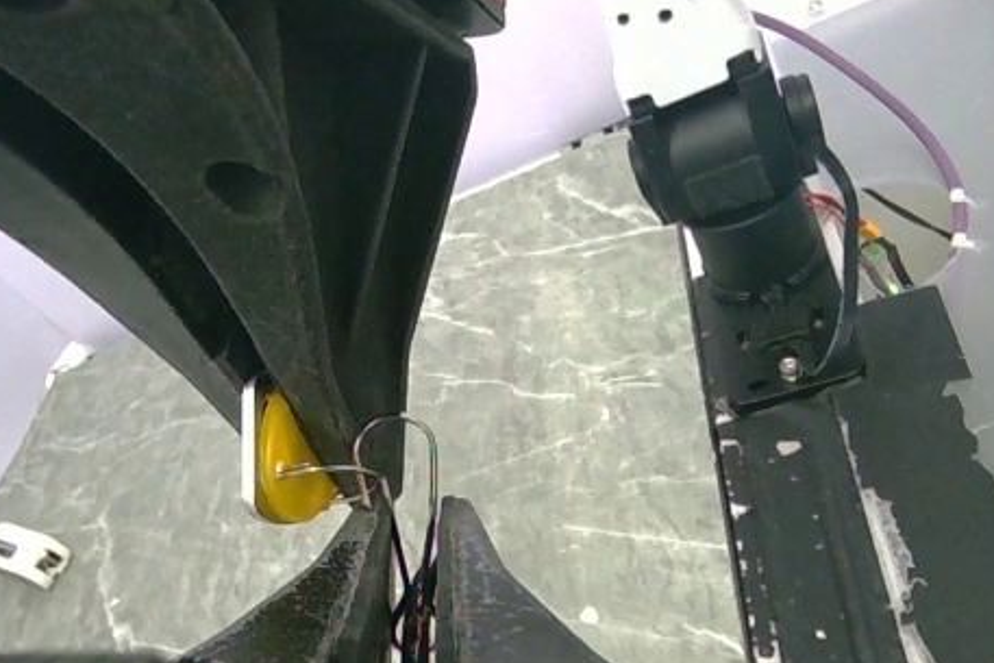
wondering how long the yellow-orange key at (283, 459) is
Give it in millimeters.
21 mm
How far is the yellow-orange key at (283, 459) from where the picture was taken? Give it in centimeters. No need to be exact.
13 cm
